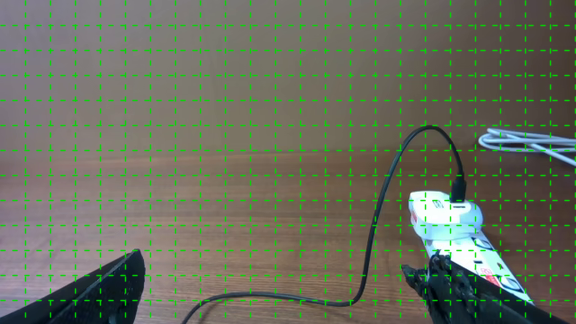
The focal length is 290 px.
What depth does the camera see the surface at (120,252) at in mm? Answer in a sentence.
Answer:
Along the camera's viewing axis, the surface at (120,252) is 387 mm out.
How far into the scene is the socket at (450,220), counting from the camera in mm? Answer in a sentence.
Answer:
In camera coordinates, the socket at (450,220) has a depth of 309 mm.
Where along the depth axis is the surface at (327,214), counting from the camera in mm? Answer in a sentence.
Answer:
The distance from the camera to the surface at (327,214) is 423 mm.
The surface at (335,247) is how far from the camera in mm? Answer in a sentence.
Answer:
The camera is separated from the surface at (335,247) by 362 mm.
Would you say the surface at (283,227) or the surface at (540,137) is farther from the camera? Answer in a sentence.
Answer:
Comparing the surface at (283,227) with the surface at (540,137), the object at greater depth is the surface at (540,137).
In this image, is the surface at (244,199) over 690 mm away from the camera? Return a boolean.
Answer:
False
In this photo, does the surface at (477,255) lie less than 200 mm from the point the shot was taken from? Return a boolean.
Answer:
False
